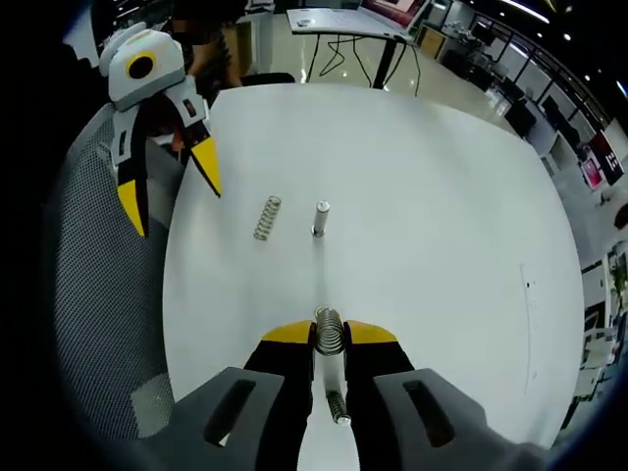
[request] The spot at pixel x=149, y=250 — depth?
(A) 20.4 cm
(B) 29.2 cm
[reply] A
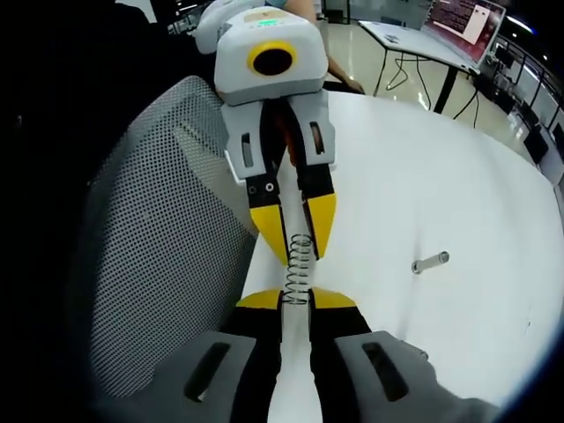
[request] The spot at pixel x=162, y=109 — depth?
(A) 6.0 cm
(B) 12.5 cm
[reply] B
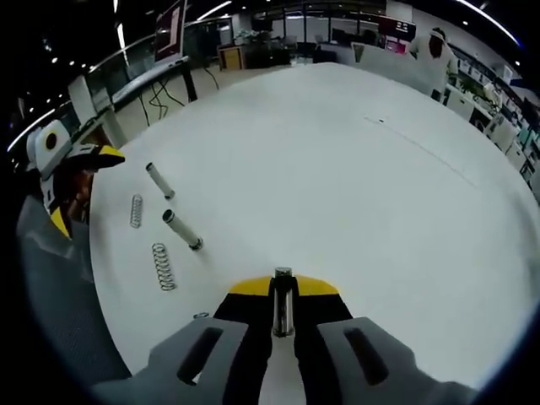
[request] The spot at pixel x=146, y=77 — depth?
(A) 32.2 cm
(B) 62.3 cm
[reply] A
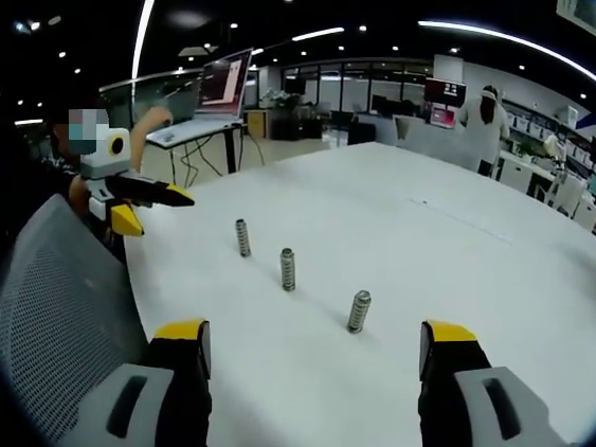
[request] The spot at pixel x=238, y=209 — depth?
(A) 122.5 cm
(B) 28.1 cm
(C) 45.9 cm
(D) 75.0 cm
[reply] C
